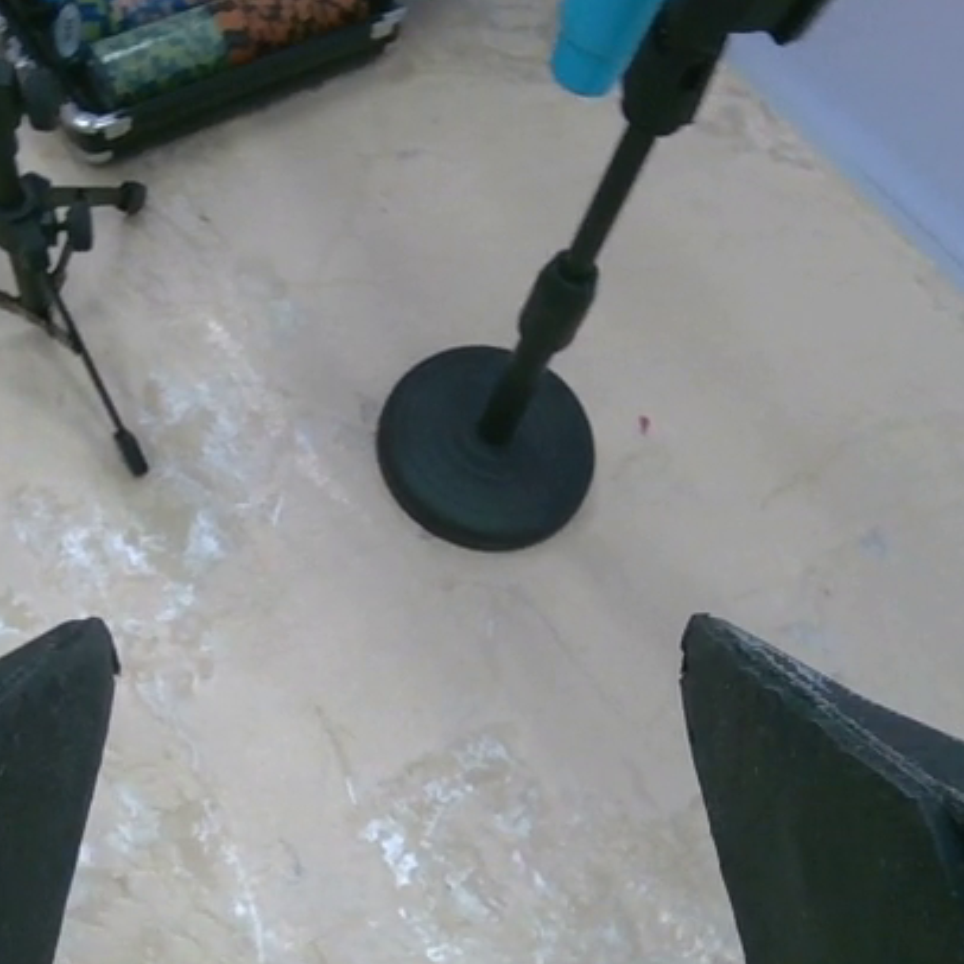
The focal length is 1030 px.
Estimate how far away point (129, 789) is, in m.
0.43
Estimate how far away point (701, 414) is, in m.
0.55
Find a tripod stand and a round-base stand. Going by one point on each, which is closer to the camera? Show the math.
Tripod stand: at (24, 214), depth ~ 42.1 cm
Round-base stand: at (492, 495), depth ~ 49.4 cm
Compare the depths: 42.1 < 49.4
Answer: tripod stand
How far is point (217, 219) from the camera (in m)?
0.55
